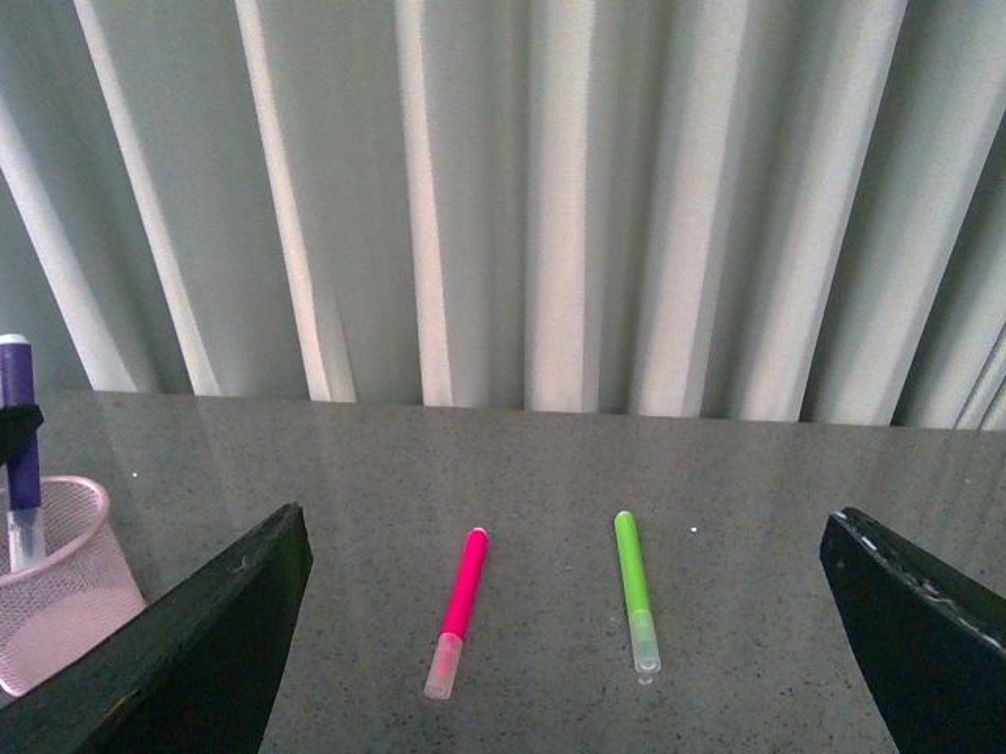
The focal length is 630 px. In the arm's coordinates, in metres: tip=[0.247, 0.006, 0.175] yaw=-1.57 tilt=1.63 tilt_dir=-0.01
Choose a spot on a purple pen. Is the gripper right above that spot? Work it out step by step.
Purple pen: at (25, 533)
Where the gripper would land: below the picture
Gap right in the picture ~ -0.280 m
Gap up in the picture ~ 0.193 m
Picture right, in the arm's axes = (cos(yaw), sin(yaw)) = (cos(-1.57), sin(-1.57)) = (0.001, -1.000)
Picture up, in the arm's axes = (-sin(yaw), cos(yaw)) = (1.000, 0.001)
Move = gap right * picture right + gap up * picture up = -0.280 * (0.001, -1.000) + 0.193 * (1.000, 0.001) = (0.193, 0.280) m
Target = tip + move = (0.247, 0.006) + (0.193, 0.280) = (0.440, 0.286) m
Length of the move = sqrt(0.193**2 + 0.280**2) = 0.340 m
Lined up (within 0.02 m)? 0.340 >= 0.02, so no
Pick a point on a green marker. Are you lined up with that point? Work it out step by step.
Green marker: at (634, 577)
Where the gripper would land: below the picture
Gap right in the picture ~ 0.075 m
Gap up in the picture ~ 0.246 m
Picture right, in the arm's axes = (cos(yaw), sin(yaw)) = (cos(-1.57), sin(-1.57)) = (0.001, -1.000)
Picture up, in the arm's axes = (-sin(yaw), cos(yaw)) = (1.000, 0.001)
Move = gap right * picture right + gap up * picture up = 0.075 * (0.001, -1.000) + 0.246 * (1.000, 0.001) = (0.246, -0.075) m
Target = tip + move = (0.247, 0.006) + (0.246, -0.075) = (0.493, -0.069) m
Length of the move = sqrt(0.246**2 + (-0.075)**2) = 0.257 m
Lined up (within 0.02 m)? 0.257 >= 0.02, so no
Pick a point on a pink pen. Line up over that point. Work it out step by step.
Pink pen: at (469, 572)
Where the gripper would land: below the picture
Gap right in the picture ~ -0.039 m
Gap up in the picture ~ 0.251 m
Picture right, in the arm's axes = (cos(yaw), sin(yaw)) = (cos(-1.57), sin(-1.57)) = (0.001, -1.000)
Picture up, in the arm's axes = (-sin(yaw), cos(yaw)) = (1.000, 0.001)
Move = gap right * picture right + gap up * picture up = -0.039 * (0.001, -1.000) + 0.251 * (1.000, 0.001) = (0.251, 0.039) m
Target = tip + move = (0.247, 0.006) + (0.251, 0.039) = (0.498, 0.045) m
Length of the move = sqrt(0.251**2 + 0.039**2) = 0.254 m
Lined up before moving (within 0.02 m)? 0.254 >= 0.02, so no
